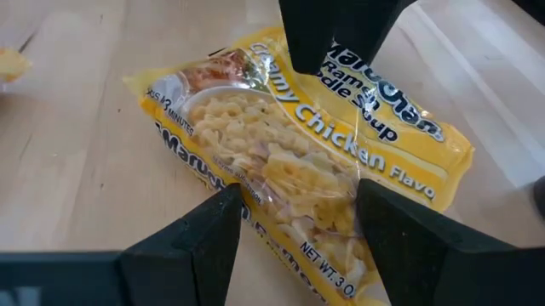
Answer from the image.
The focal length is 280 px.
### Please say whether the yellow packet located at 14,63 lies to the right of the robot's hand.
no

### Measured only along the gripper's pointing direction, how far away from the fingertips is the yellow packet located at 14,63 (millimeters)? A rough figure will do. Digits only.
57

